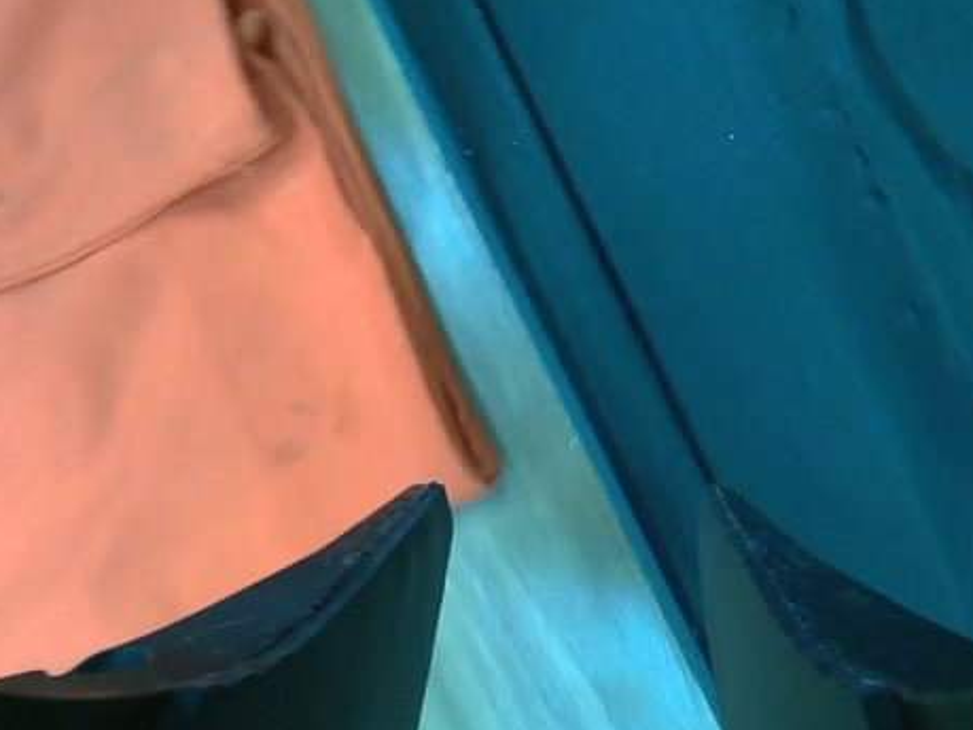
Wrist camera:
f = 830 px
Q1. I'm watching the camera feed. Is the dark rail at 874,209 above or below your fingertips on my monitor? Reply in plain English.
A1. The dark rail at 874,209 appears above the fingertips in the picture.

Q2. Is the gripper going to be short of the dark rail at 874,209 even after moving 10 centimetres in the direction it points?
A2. no

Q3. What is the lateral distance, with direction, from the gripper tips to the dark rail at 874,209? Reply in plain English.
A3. Lining my fingers up with the dark rail at 874,209 takes a sideways move of 6.3 centimetres right.

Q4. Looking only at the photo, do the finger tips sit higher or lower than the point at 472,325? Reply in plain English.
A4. The finger tips are lower in the photo.

